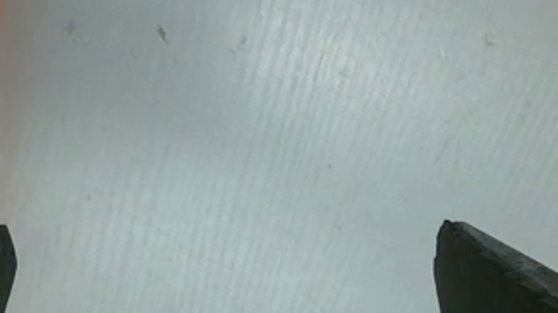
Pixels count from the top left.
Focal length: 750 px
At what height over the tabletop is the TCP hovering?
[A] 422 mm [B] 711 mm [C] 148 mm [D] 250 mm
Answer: [C] 148 mm
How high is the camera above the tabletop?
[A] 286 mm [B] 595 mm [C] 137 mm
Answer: [A] 286 mm
